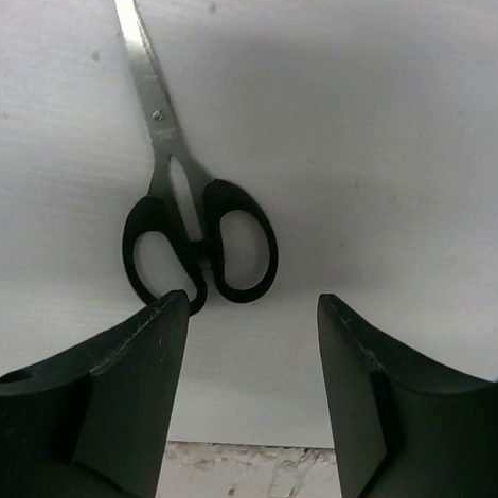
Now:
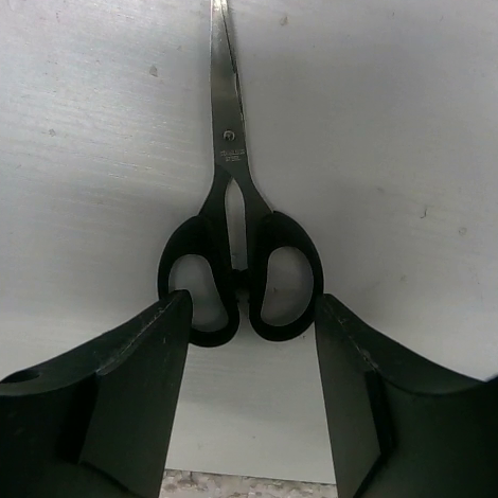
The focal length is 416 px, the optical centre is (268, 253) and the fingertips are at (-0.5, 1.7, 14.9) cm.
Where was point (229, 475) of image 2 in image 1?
[196, 442]
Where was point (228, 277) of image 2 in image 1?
[188, 249]
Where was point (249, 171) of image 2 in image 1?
[185, 147]
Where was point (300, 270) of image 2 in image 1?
[252, 232]
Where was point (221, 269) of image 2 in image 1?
[181, 243]
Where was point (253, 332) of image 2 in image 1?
[219, 297]
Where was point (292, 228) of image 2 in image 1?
[237, 193]
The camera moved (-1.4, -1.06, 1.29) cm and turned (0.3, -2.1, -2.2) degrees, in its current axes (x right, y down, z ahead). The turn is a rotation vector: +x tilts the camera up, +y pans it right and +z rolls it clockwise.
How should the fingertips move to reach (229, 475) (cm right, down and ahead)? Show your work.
Same point in image 1: (196, 442)
Lens distortion: small
Without the rotation = (196, 442) rotated by (-0.3, 2.1, 2.2) degrees = (204, 441)
Shift in y = 441 - 475 = -34 px
Pixels from centre = 441 - 253 = 188 px
Depth = (focal length * move down - pixels from centre * move ahead) / shift = (416 * (-1.06) - 188 * 1.29) / (-34) = (-440.96 - 242.52) / (-34) = -683.48 / (-34) = 20.1 cm
Right of the camera = (x - centre x) * depth / focal length = (229 - 268) * 20.1 / 416 = -1.9 cm
Down from the camera = (y - centre y) * depth / focal length = (475 - 253) * 20.1 / 416 = 10.7 cm
Offset = (right, down, depth) - fingertips = (-1.9, 10.7, 20.1) - (-0.5, 1.7, 14.9) = (-1.4, 9.0, 5.2) cm
Would the fingertips close on that exact spot? no
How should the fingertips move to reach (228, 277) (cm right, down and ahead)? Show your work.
Same point in image 1: (188, 249)
Lens distortion: small
Without the rotation = (188, 249) rotated by (-0.3, 2.1, 2.2) degrees = (204, 248)
Shift in y = 248 - 277 = -29 px
Pixels from centre = 248 - 253 = -5 px
Depth = (focal length * move down - pixels from centre * move ahead) / shift = (416 * (-1.06) - (-5) * 1.29) / (-29) = (-440.96 - (-6.45)) / (-29) = -434.51 / (-29) = 15.0 cm
Right of the camera = (x - centre x) * depth / focal length = (228 - 268) * 15.0 / 416 = -1.4 cm
Down from the camera = (y - centre y) * depth / focal length = (277 - 253) * 15.0 / 416 = 0.9 cm
Offset = (right, down, depth) - fingertips = (-1.4, 0.9, 15.0) - (-0.5, 1.7, 14.9) = (-0.9, -0.8, 0.1) cm
Would the fingertips close on that exact spot? maybe
